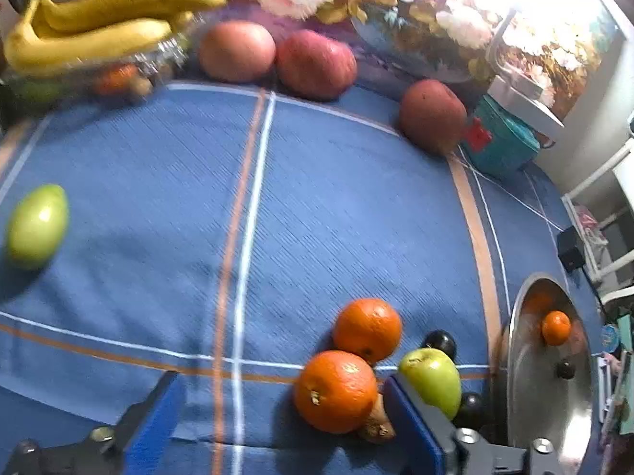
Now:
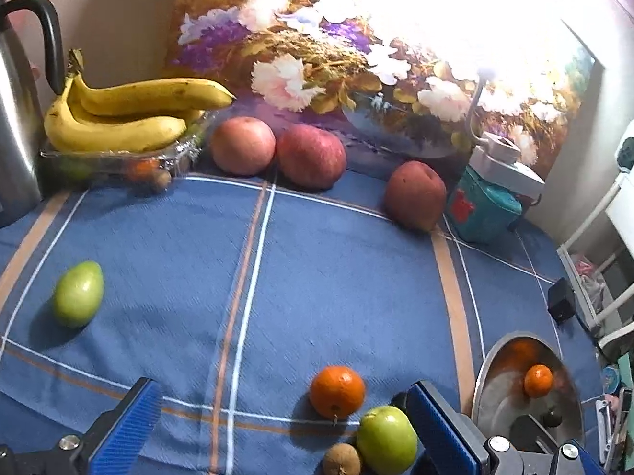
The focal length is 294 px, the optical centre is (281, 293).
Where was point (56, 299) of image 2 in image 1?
[9, 237]
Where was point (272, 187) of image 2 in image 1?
[272, 95]
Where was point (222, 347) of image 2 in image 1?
[220, 277]
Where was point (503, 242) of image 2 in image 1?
[515, 179]
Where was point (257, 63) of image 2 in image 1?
out of view
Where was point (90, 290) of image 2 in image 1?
[51, 220]
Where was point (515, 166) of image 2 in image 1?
[536, 103]
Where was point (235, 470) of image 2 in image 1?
[247, 438]
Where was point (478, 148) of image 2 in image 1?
[499, 78]
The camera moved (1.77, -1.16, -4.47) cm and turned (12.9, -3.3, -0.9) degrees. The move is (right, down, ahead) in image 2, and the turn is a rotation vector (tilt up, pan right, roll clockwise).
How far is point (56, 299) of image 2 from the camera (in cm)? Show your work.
Match in image 1: (9, 237)
Lens distortion: too large to triangulate
Depth by eye ≈ 16.3 cm
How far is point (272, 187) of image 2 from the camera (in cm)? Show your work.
Match in image 1: (272, 95)
Lens distortion: too large to triangulate
Depth by eye ≈ 30.6 cm
